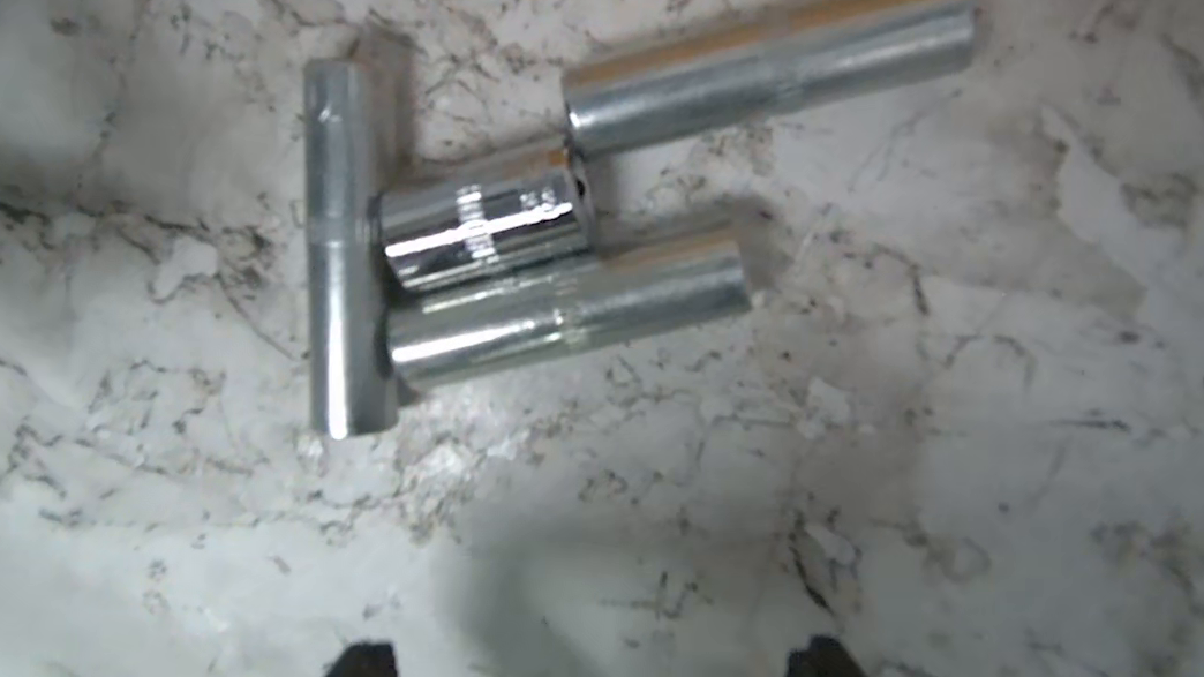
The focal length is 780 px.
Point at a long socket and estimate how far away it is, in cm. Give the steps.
Position in the image: (892, 35)
Edge pixels: (568, 122), (975, 11)
Size in pixels = √((975 − 568)² + (122 − 11)²) = 422 px
Actual size ≈ 5.0 cm
Depth = focal length × actual size / size in pixels = 780 × 5.0 / 422 = 9.2 cm
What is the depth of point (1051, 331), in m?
0.100
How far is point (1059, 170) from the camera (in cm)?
9.8
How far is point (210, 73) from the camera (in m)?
0.116
